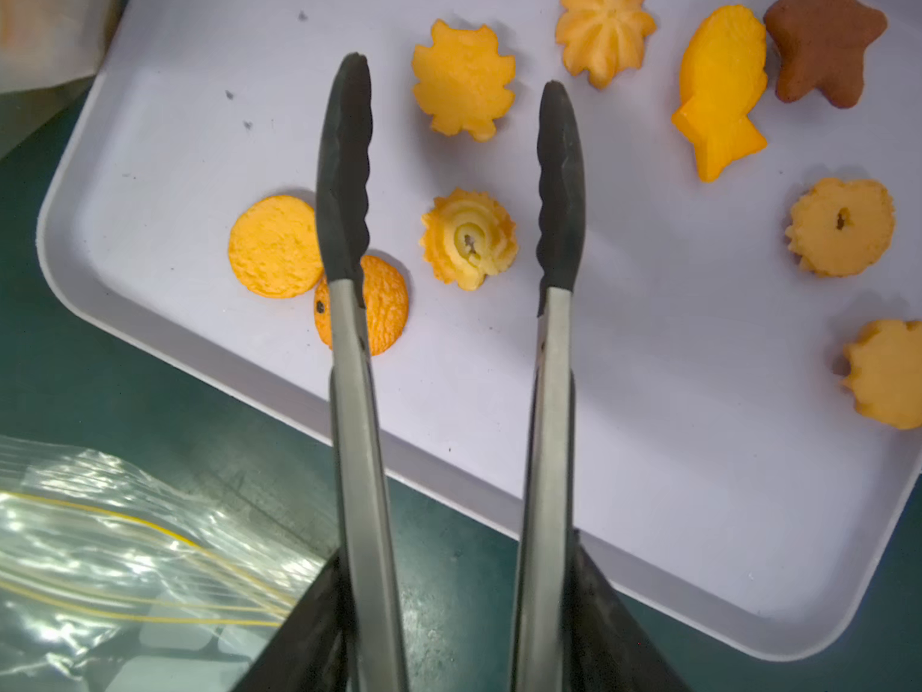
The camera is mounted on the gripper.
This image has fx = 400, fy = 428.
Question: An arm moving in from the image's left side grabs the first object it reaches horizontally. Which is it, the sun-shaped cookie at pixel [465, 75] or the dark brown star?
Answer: the sun-shaped cookie

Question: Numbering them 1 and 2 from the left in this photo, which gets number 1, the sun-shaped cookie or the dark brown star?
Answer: the sun-shaped cookie

